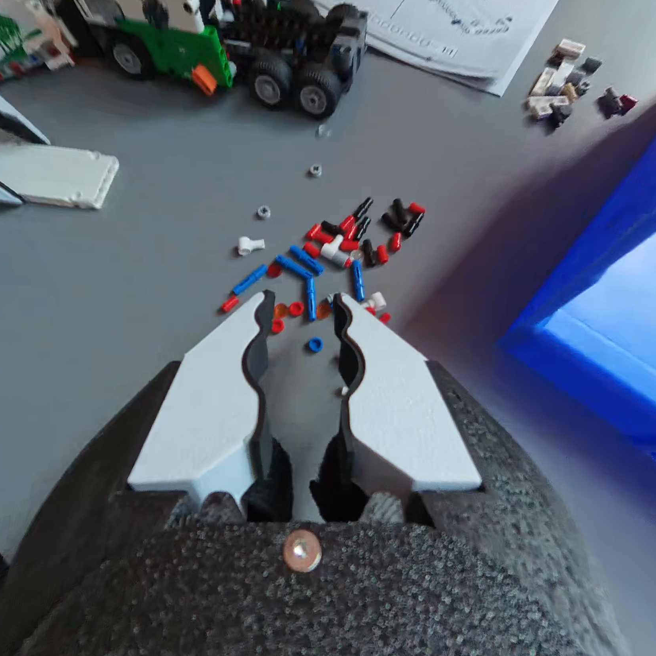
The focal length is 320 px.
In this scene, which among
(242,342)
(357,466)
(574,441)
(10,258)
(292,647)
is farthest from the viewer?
(10,258)

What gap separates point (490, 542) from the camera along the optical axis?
0.183 ft

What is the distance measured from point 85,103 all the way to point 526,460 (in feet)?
1.103

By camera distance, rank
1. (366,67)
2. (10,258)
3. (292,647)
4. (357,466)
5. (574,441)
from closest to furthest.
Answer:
(292,647), (357,466), (574,441), (10,258), (366,67)

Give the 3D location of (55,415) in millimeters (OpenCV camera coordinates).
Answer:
(-146, 47, 162)

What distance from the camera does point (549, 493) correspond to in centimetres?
6.4

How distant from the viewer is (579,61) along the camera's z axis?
23.4 centimetres

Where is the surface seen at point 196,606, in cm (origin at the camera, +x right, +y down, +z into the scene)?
(-1.8, 3.8, 4.3)

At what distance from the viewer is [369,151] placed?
0.702ft

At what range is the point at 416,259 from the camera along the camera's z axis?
19.1 centimetres

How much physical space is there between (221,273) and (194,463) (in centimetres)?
14.2

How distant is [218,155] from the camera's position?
8.42 inches

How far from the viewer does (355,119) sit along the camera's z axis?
22.2 cm

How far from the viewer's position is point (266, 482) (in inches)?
5.96

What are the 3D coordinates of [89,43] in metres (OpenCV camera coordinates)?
(-0.169, -0.202, 0.216)

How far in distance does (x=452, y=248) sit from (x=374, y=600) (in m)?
0.182

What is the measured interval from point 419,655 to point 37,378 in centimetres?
21.5

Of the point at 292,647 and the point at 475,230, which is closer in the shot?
the point at 292,647

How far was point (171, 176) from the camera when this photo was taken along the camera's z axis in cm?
20.9

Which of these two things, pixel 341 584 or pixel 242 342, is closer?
pixel 341 584

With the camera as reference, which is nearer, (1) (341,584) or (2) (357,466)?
(1) (341,584)

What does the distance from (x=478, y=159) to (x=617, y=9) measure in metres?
0.174
